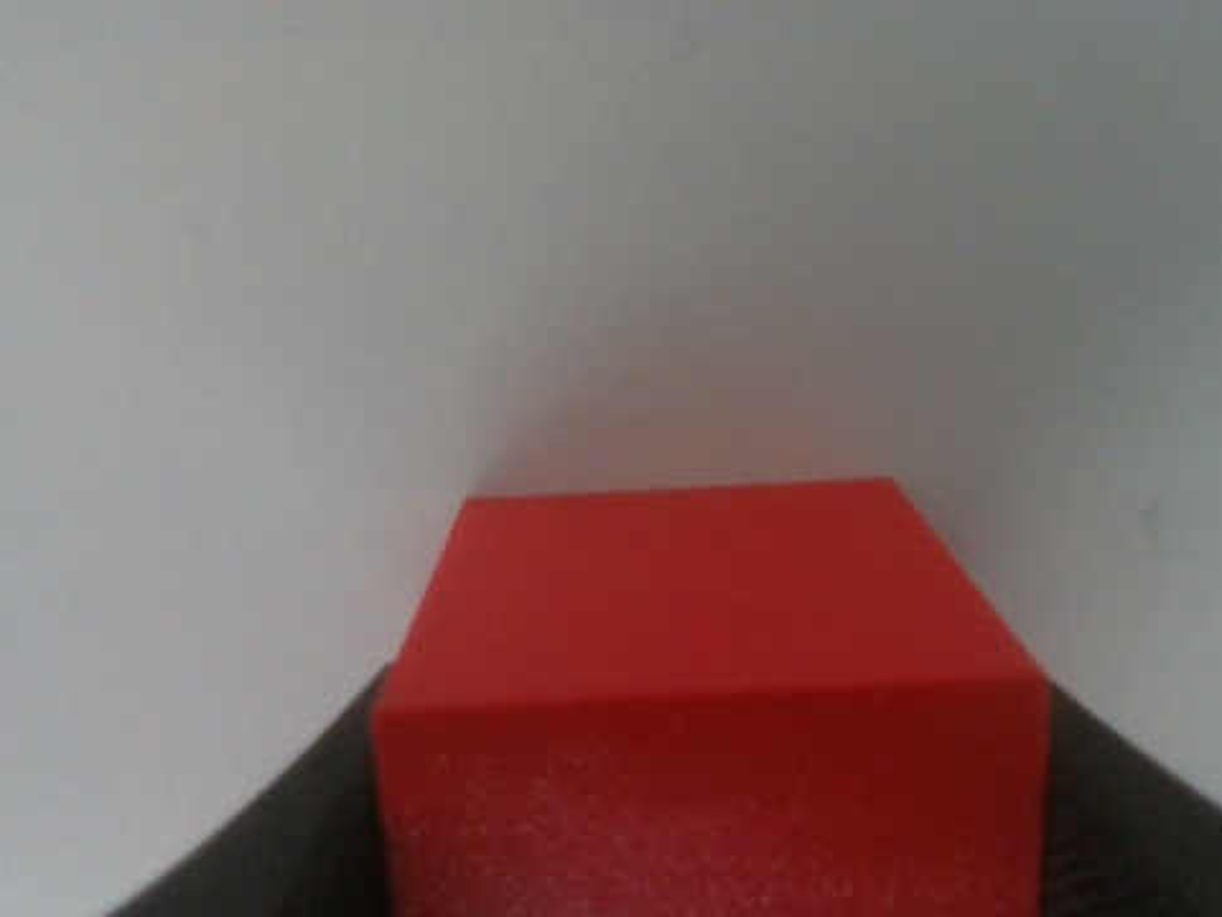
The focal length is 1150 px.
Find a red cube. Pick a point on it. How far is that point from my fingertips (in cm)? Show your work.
Where the fingertips would meet: at (718, 741), depth ≈ 11.9 cm
Red cube: at (711, 709), depth ≈ 8.3 cm
Ahead = object depth - fingertip depth = 8.3 - 11.9 = -3.6 cm
Right of the fingertips ≈ -0.2 cm
Down from the fingertips ≈ -1.1 cm
Distance = sqrt(ahead^2 + right^2 + down^2) = sqrt((-3.6)^2 + (-0.2)^2 + (-1.1)^2) = 3.8 cm
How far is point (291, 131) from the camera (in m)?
0.12
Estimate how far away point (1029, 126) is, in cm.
12.5
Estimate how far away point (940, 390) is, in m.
0.13
